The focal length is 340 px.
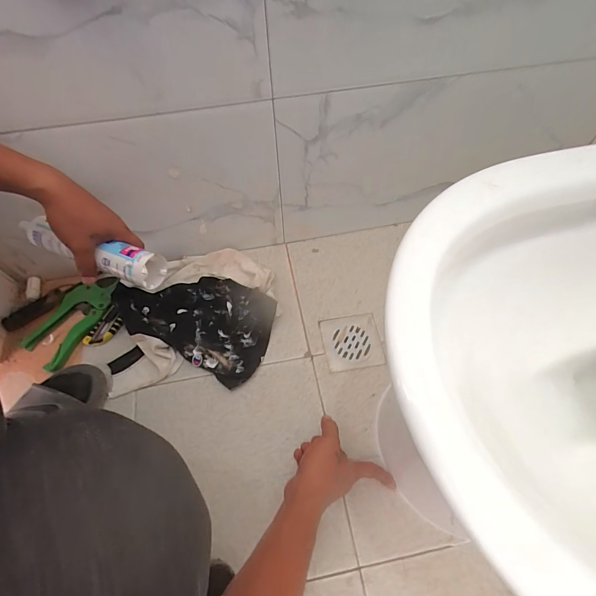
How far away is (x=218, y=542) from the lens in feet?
1.50

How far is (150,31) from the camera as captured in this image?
0.37 meters

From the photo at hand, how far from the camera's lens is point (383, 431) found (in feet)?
1.73

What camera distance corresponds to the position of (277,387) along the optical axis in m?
0.57

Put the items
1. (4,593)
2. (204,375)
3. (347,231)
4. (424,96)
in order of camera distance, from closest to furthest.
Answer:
(4,593), (424,96), (204,375), (347,231)

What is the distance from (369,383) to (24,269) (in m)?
0.66

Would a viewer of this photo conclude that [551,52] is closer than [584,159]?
No

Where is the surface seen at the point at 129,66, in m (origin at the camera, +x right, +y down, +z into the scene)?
(-0.193, -0.264, 0.387)

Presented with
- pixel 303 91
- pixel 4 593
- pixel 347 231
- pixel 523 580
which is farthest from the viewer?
pixel 347 231

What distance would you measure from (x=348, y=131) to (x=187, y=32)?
0.25 m

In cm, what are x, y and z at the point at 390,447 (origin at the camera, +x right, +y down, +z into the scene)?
(14.0, 22.6, 51.3)

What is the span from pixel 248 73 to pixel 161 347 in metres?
0.43

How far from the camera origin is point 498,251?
30.5 cm

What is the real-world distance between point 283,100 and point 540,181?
0.34 metres

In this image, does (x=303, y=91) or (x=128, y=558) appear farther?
(x=303, y=91)

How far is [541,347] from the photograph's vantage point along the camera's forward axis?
35.8 centimetres

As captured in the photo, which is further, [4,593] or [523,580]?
[523,580]

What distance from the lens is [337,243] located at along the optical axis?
0.71 m

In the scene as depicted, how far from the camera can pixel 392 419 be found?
535mm

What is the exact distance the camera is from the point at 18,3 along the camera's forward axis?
33.3cm

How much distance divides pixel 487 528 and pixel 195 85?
0.50 metres

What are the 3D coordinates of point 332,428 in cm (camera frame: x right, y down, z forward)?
(4.5, 17.3, 45.0)

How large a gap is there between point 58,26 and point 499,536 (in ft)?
1.80
